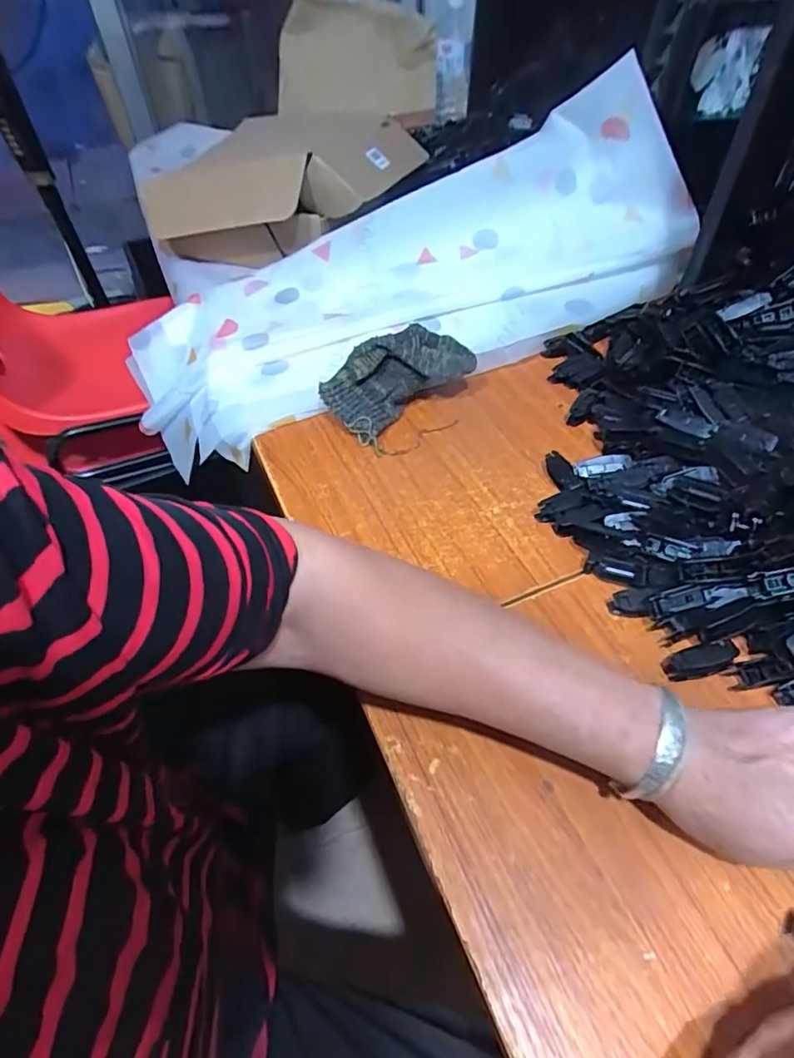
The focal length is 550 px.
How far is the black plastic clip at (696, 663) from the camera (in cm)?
37.9
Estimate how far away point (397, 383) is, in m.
0.518
